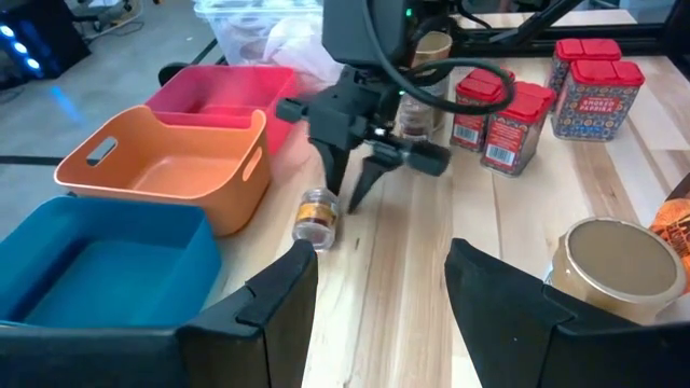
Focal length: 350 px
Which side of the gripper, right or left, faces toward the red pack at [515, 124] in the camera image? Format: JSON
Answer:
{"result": "right"}
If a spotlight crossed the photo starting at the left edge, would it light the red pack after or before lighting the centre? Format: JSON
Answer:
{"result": "after"}
